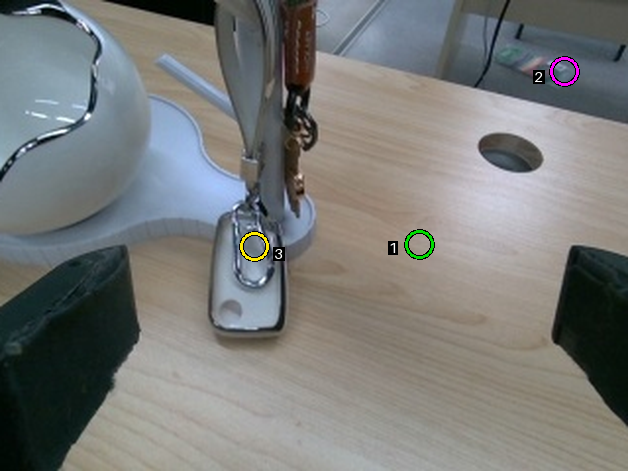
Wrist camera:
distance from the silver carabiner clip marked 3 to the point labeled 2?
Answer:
80.2 inches
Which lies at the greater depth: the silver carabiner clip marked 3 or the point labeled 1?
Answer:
the point labeled 1
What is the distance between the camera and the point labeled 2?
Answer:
71.1 inches
